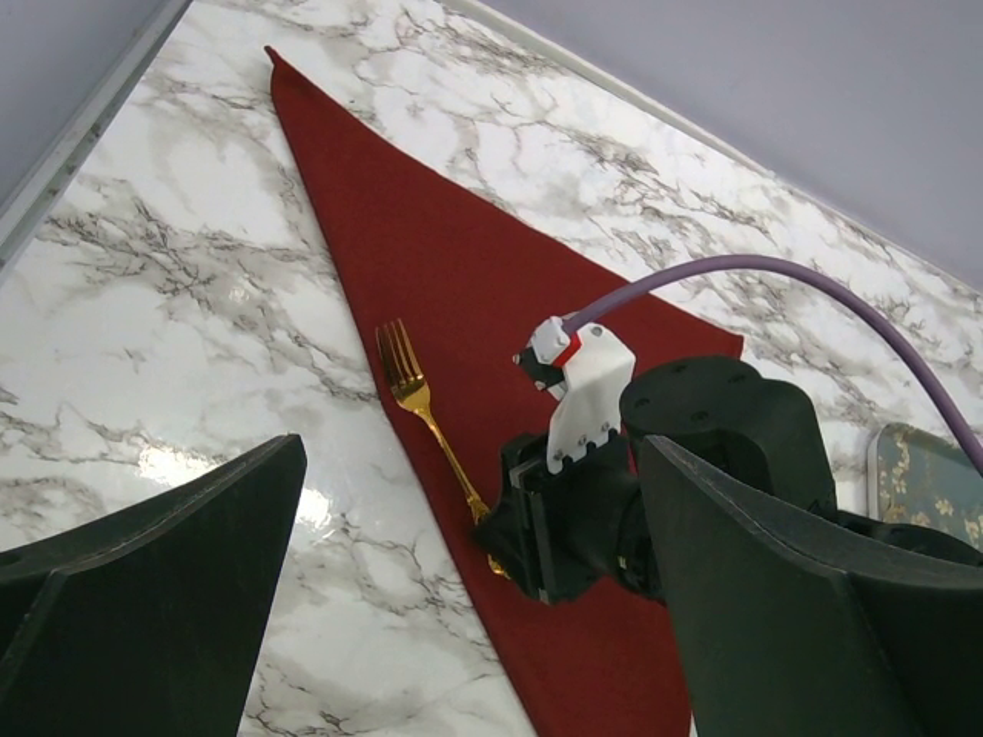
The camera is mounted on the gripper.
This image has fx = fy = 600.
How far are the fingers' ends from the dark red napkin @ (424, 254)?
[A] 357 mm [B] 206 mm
A

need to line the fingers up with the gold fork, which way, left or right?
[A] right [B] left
B

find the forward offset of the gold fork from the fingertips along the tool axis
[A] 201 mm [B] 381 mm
A

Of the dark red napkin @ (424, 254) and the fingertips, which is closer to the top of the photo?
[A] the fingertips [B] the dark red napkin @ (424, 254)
B

